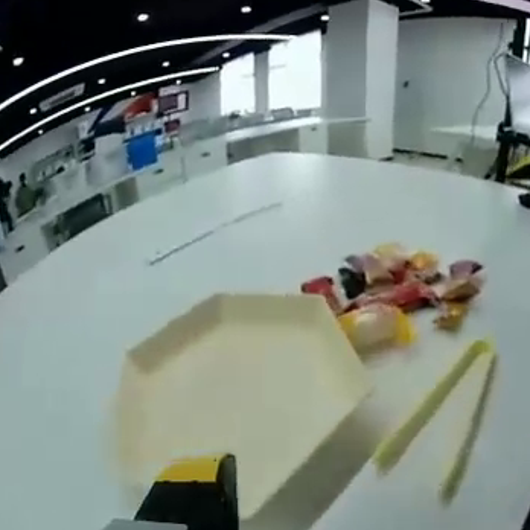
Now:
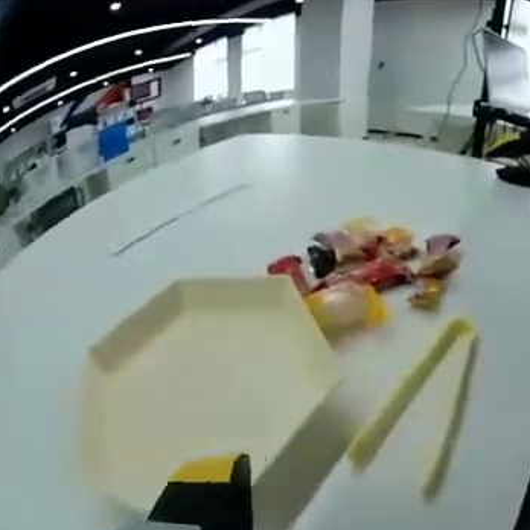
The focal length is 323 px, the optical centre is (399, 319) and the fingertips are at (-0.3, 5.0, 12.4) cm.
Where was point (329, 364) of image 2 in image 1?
[359, 377]
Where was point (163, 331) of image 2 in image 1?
[200, 339]
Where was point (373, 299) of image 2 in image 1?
[401, 320]
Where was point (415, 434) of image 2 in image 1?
[434, 444]
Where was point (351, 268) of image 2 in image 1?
[380, 291]
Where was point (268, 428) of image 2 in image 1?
[296, 434]
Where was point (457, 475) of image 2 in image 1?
[471, 483]
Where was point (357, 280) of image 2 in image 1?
[385, 302]
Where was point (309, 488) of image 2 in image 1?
[334, 491]
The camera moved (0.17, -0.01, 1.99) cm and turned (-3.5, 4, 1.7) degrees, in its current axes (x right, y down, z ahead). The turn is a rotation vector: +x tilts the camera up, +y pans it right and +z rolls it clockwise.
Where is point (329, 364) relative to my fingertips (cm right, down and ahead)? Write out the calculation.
Match in image 1: (359, 377)
Lens distortion: small
Corrected for the turn = (359, 377) rotated by (3.5, -4, -1.7) degrees = (338, 359)
Shift in x = 338 − 329 = 9 px, too small to triangulate
Estimated depth ≈ 19.2 cm
Right of the camera ≈ -4.3 cm
Down from the camera ≈ 2.8 cm
Offset = (right, down, depth) − fingertips = (-4.3, 2.8, 19.2) − (-0.3, 5.0, 12.4) = (-4.0, -2.2, 6.8) cm
Between the fingers? no
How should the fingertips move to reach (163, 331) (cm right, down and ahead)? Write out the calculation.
Match in image 1: (200, 339)
Lens distortion: too large to triangulate
Estimated depth ≈ 22.7 cm
Right of the camera ≈ -20.7 cm
Down from the camera ≈ 1.0 cm
Offset = (right, down, depth) − fingertips = (-20.7, 1.0, 22.7) − (-0.3, 5.0, 12.4) = (-20.4, -4.0, 10.3) cm
Between the fingers? no
